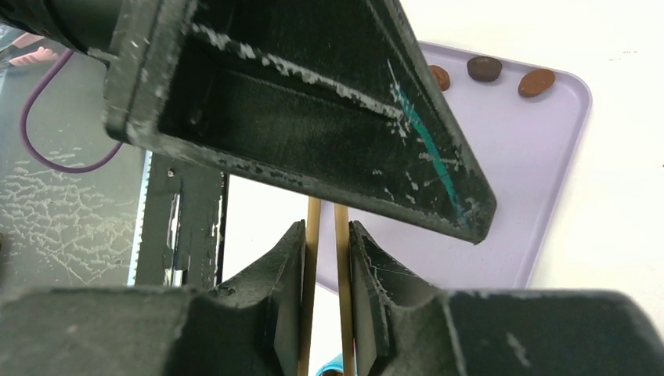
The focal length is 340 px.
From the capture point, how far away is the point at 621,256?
11.92 inches

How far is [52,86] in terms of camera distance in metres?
0.57

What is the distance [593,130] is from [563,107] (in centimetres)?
3.6

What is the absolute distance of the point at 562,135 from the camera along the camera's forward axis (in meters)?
0.34

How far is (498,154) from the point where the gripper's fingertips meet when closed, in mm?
274

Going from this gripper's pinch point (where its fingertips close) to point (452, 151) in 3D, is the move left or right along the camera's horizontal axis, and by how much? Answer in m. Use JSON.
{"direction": "right", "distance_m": 0.031}

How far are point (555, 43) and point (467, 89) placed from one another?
10.7cm

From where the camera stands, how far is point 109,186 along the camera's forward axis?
18.74 inches

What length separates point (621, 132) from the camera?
0.33 meters

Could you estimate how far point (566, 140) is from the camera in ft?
1.11

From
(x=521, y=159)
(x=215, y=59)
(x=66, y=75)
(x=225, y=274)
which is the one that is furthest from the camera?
(x=66, y=75)

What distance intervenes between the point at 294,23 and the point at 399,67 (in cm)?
2.5

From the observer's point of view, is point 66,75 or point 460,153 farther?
point 66,75

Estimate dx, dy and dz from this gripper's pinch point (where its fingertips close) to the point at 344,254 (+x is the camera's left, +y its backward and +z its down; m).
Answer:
(-0.007, 0.023, 0.007)

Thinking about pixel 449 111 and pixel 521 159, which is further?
pixel 521 159

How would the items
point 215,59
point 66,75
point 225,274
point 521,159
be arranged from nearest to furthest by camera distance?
point 215,59 → point 521,159 → point 225,274 → point 66,75

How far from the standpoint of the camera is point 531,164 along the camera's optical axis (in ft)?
1.12

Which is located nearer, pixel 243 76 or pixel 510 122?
pixel 243 76

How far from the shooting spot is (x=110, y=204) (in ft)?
1.53

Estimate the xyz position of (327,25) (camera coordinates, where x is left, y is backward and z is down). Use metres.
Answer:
(0.001, -0.072, -0.035)

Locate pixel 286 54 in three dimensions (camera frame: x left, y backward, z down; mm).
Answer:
(9, -71, -29)

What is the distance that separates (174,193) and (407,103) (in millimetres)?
428

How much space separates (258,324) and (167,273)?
1.377 ft

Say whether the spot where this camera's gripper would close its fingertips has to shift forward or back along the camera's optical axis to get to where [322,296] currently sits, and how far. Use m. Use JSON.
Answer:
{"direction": "forward", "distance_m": 0.210}

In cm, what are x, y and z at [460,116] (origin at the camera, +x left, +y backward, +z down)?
(-14.4, -37.3, -8.1)

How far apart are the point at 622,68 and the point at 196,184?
49.8 centimetres

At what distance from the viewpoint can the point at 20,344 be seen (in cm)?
3.1
